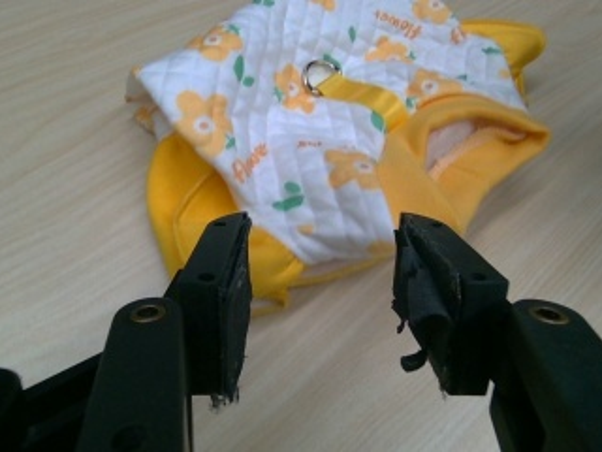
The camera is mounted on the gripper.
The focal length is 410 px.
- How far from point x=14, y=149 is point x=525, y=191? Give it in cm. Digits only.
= 27.1
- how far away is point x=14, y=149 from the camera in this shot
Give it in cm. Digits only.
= 19.7
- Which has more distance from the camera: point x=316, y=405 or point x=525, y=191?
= point x=525, y=191
